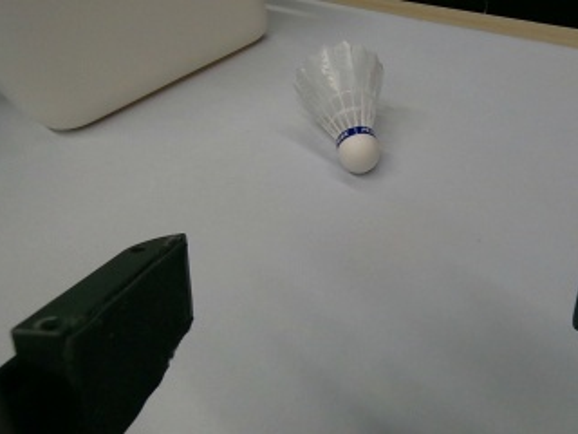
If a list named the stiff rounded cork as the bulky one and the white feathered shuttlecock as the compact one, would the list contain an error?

yes

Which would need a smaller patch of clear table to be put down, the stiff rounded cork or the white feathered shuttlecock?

the stiff rounded cork

